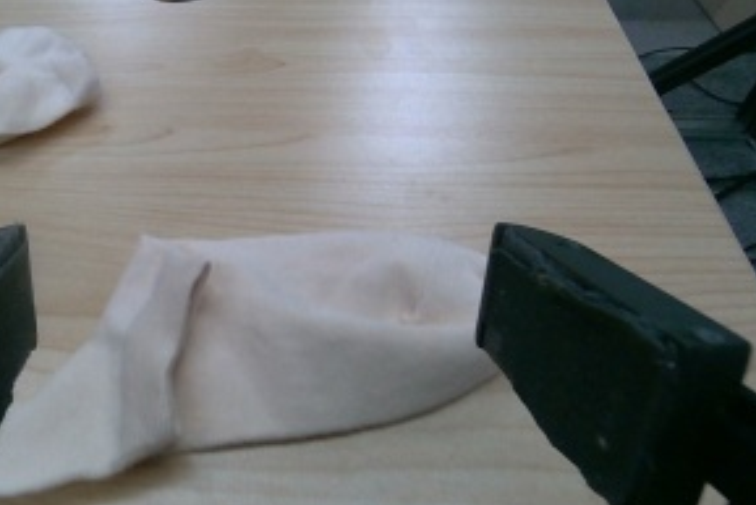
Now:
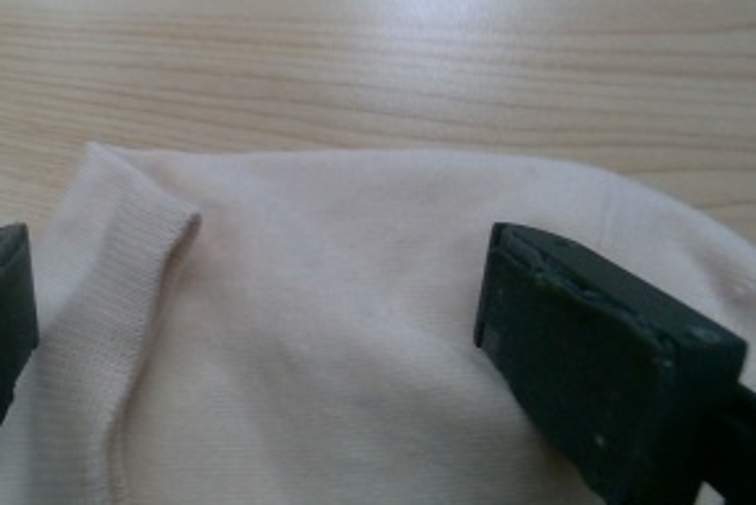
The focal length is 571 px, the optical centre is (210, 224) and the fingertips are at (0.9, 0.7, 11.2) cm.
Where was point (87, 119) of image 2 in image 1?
[135, 226]
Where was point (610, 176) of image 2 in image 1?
[438, 241]
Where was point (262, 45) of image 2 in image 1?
[242, 179]
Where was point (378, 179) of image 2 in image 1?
[313, 248]
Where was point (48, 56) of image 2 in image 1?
[106, 190]
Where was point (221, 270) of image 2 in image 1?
[221, 299]
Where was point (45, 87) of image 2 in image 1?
[107, 209]
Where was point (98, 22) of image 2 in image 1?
[137, 169]
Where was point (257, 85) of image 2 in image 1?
[240, 201]
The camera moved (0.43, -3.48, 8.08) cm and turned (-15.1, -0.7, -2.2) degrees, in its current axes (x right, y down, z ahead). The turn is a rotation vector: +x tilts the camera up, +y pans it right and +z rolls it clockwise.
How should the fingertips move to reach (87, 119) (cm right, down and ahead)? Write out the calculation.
In image 1: (135, 226)
Lens distortion: small
Corrected for the turn = (135, 226) rotated by (15.1, 0.7, 2.2) degrees = (143, 69)
Disparity in x = 143 - 87 = 56 px
Pixels from centre = 143 - 210 = -67 px
Depth = (focal length × move right - pixels from centre × move ahead) / disparity = (571 × 0.43 - (-67) × 8.08) / 56 = (245.53 - (-541.36)) / 56 = 786.89 / 56 = 14.1 cm
Right of the camera = (x - centre x) × depth / focal length = (87 - 210) × 14.1 / 571 = -3.0 cm
Down from the camera = (y - centre y) × depth / focal length = (119 - 224) × 14.1 / 571 = -2.6 cm
From the fingertips = (right, down, depth) - fingertips = (-3.0, -2.6, 14.1) - (0.9, 0.7, 11.2) = (-3.9, -3.3, 2.9) cm
Between the fingers? no
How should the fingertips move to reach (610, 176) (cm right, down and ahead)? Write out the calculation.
In image 1: (438, 241)
Lens distortion: small
Corrected for the turn = (438, 241) rotated by (15.1, 0.7, 2.2) degrees = (454, 97)
Disparity in x = 454 - 610 = -156 px
Pixels from centre = 454 - 210 = 244 px
Depth = (focal length × move right - pixels from centre × move ahead) / disparity = (571 × 0.43 - 244 × 8.08) / (-156) = (245.53 - 1971.52) / (-156) = -1725.99 / (-156) = 11.1 cm
Right of the camera = (x - centre x) × depth / focal length = (610 - 210) × 11.1 / 571 = 7.8 cm
Down from the camera = (y - centre y) × depth / focal length = (176 - 224) × 11.1 / 571 = -0.9 cm
From the fingertips = (right, down, depth) - fingertips = (7.8, -0.9, 11.1) - (0.9, 0.7, 11.2) = (6.9, -1.6, -0.1) cm
Between the fingers? no
